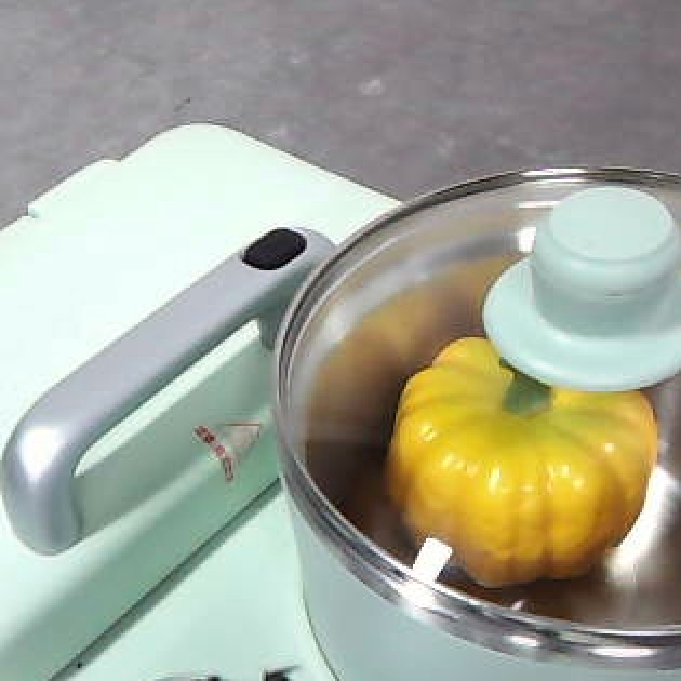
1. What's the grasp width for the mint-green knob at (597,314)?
4.4 cm
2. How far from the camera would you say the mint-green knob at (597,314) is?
21.6 cm
